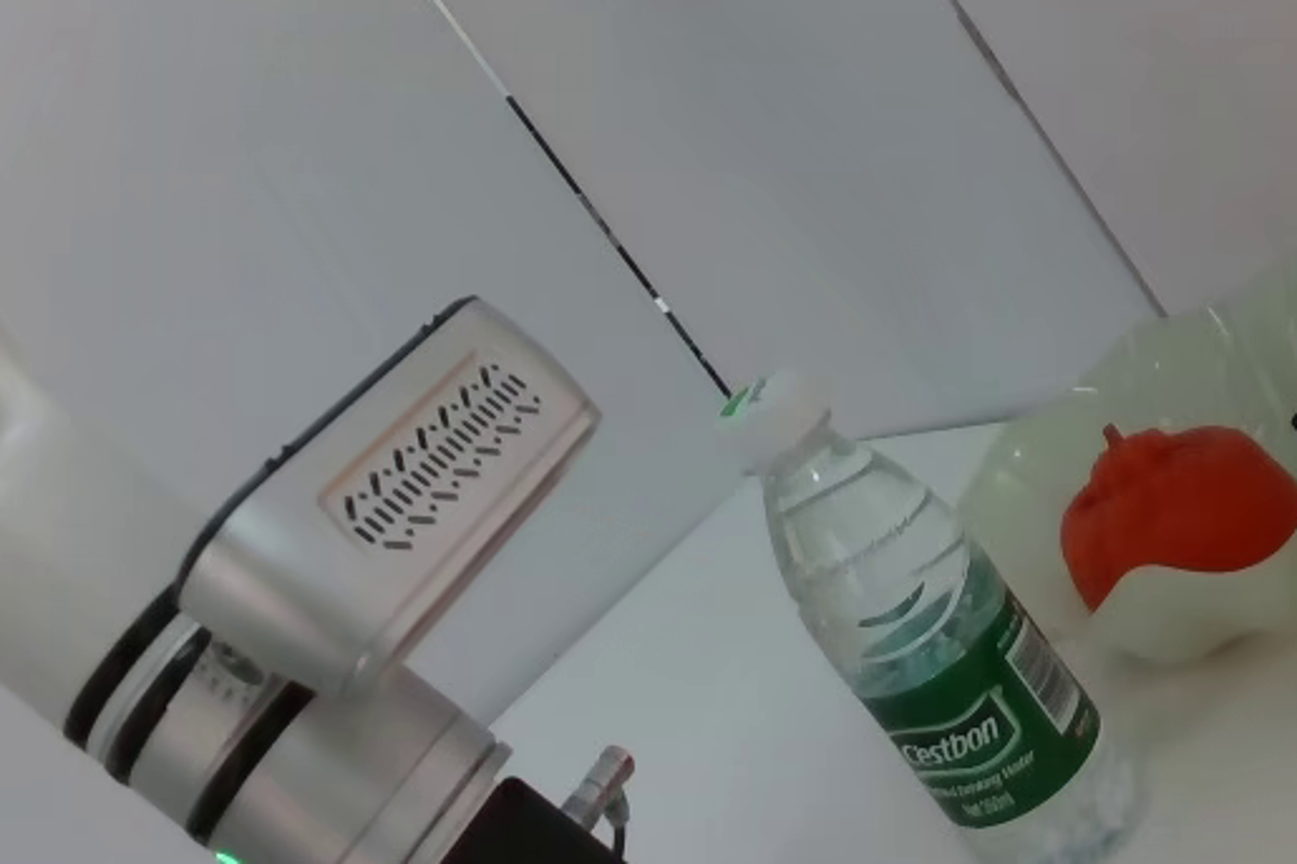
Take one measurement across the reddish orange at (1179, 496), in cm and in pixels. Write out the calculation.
Physical size ≈ 8.1 cm
Edges: (1060, 530), (1283, 468)
Size in pixels = √((1283 − 1060)² + (530 − 468)²) = 231 px
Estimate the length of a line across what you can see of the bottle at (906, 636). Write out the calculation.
Physical size ≈ 5.8 cm
Edges: (845, 681), (998, 570)
Size in pixels = √((998 − 845)² + (681 − 570)²) = 189 px
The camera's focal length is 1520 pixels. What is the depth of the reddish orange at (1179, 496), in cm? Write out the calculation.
Distance = focal length × physical size / size in pixels = 1520 × 8.1 / 231 = 53.3 cm
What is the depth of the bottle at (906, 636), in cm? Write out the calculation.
Distance = focal length × physical size / size in pixels = 1520 × 5.8 / 189 = 46.6 cm
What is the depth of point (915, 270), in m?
0.82
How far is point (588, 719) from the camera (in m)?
0.85
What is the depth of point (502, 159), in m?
1.00
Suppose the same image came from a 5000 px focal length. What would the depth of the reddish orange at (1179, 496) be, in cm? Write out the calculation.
Distance = focal length × physical size / size in pixels = 5000 × 8.1 / 231 = 175.3 cm
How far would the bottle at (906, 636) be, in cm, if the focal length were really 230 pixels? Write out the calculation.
Distance = focal length × physical size / size in pixels = 230 × 5.8 / 189 = 7.1 cm
